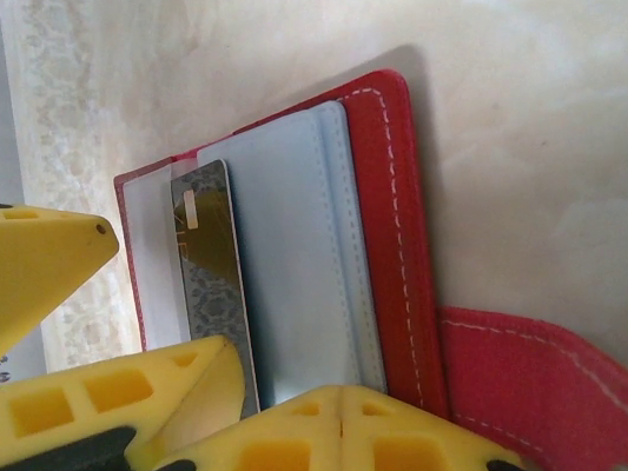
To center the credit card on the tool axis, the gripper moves 39 millimeters left and 22 millimeters up.
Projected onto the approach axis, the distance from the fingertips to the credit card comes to 53 millimeters.
